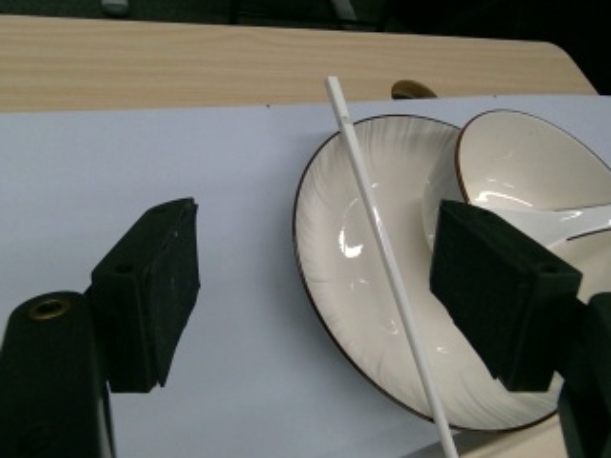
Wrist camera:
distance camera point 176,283 ~8.6 cm
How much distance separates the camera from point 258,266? ~22.1 cm
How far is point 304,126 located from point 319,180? ~6.1 cm
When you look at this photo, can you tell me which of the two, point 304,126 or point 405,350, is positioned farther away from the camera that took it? point 304,126
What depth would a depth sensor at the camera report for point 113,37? ~29.1 cm
